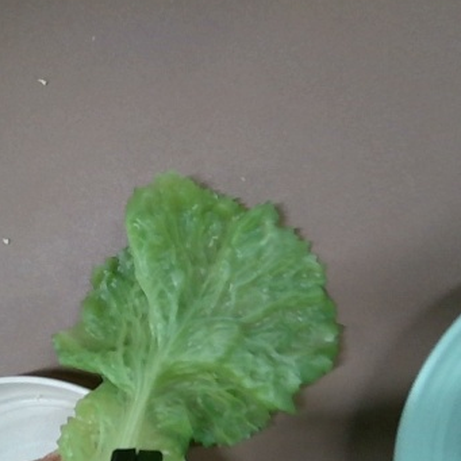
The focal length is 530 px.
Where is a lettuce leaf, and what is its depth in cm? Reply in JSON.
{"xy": [196, 319], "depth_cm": 22.6}
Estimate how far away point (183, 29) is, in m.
0.246
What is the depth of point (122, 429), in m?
0.218
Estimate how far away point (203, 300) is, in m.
0.228
